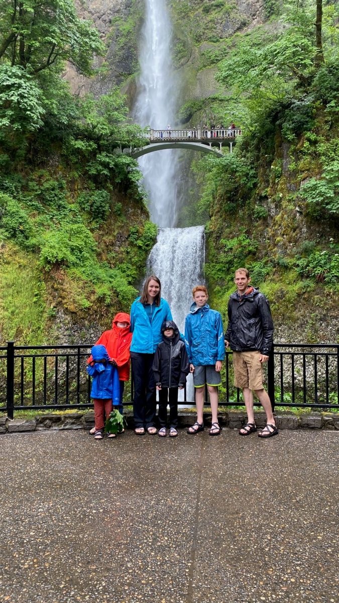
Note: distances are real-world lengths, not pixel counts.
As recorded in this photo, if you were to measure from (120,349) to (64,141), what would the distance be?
15.3 meters

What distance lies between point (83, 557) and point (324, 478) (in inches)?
98.3

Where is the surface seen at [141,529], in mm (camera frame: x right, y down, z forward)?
(-222, 1835, 2689)

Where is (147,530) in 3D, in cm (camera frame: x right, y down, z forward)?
(-17, 184, 268)

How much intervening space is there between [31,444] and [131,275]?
42.1ft

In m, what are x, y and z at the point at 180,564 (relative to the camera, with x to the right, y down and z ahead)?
(0.07, 1.82, 2.31)

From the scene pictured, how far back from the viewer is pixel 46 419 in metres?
5.01

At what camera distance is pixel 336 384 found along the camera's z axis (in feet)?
34.1

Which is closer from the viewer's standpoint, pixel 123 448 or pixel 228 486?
pixel 228 486

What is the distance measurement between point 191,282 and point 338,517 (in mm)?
13734

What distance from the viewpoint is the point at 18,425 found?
4.89 metres

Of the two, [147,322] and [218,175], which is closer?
[147,322]

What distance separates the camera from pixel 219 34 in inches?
1350

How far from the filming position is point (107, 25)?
1671 inches

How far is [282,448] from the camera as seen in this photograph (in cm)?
420

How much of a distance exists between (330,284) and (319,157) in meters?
4.79

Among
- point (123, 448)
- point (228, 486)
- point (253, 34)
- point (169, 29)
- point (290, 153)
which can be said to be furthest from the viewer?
point (169, 29)

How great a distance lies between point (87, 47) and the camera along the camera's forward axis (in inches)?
628

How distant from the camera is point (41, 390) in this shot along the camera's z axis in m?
11.7

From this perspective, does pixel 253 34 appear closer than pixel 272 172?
No

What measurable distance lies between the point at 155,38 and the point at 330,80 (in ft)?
114

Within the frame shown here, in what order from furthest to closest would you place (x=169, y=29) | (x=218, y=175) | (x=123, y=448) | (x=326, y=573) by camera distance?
(x=169, y=29)
(x=218, y=175)
(x=123, y=448)
(x=326, y=573)

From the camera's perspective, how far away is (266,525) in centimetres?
274
